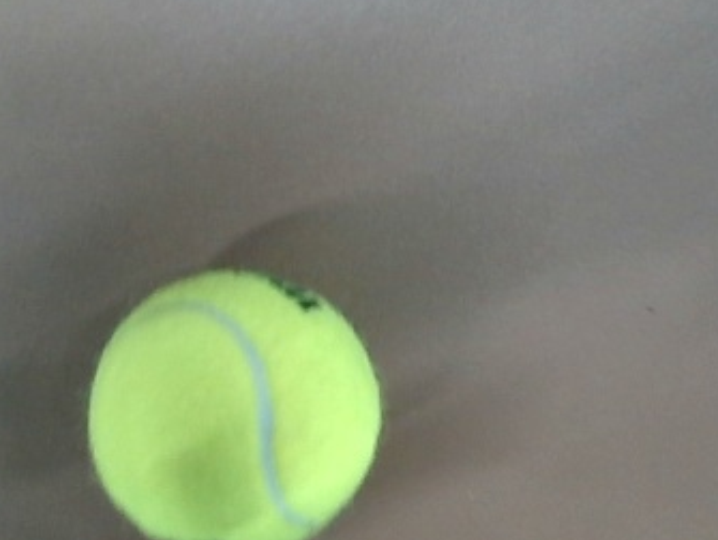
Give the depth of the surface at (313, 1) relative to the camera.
roughly 20.0 centimeters
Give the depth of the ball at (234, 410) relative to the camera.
roughly 17.9 centimeters
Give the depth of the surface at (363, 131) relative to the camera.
roughly 21.1 centimeters
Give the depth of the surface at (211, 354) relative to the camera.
roughly 18.3 centimeters
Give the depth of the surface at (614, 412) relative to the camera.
roughly 24.5 centimeters
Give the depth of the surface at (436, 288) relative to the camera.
roughly 22.7 centimeters
